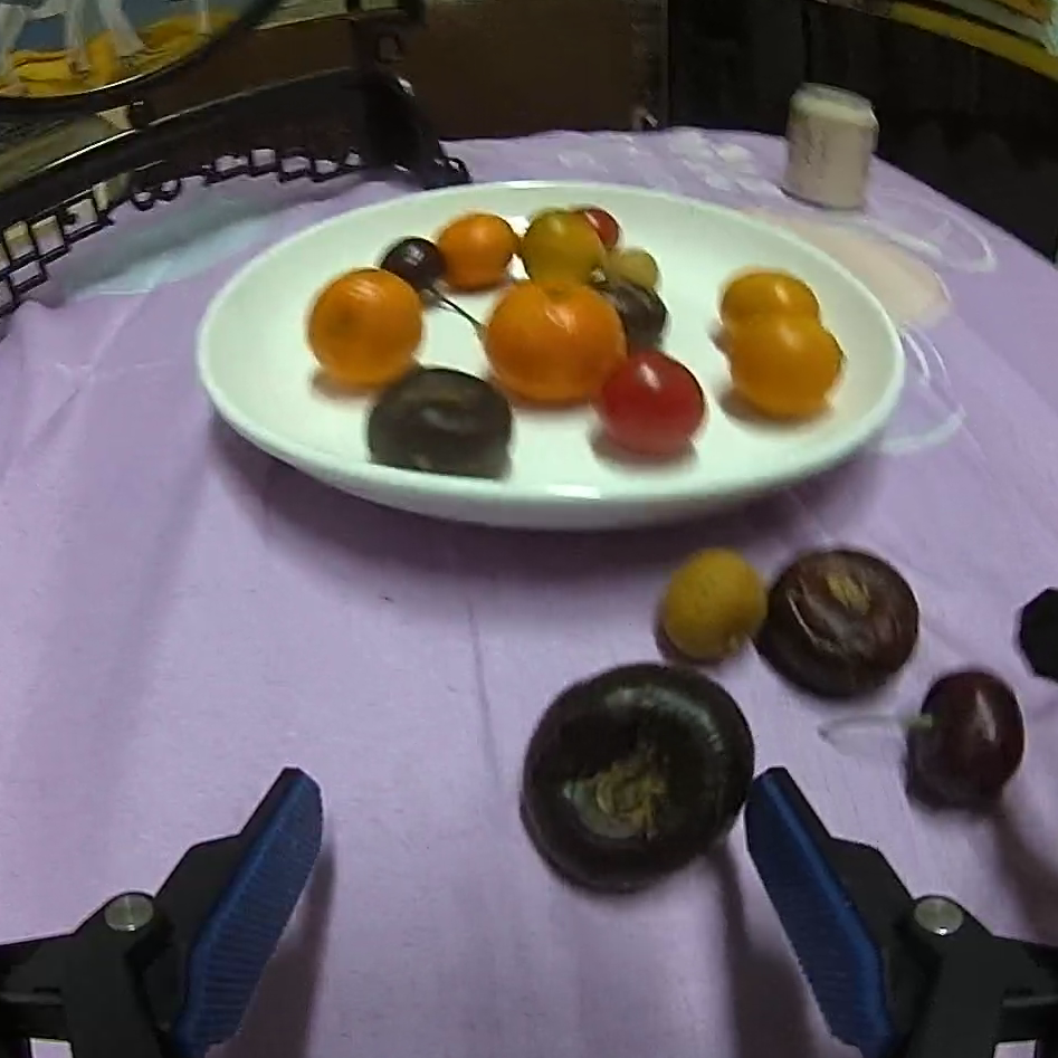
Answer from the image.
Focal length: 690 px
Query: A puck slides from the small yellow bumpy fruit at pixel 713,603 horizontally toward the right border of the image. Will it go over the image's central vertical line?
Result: no
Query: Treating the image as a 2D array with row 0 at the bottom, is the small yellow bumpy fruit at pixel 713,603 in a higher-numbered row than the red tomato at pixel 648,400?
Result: no
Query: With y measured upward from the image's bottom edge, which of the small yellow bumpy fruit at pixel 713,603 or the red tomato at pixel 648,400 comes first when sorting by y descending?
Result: the red tomato
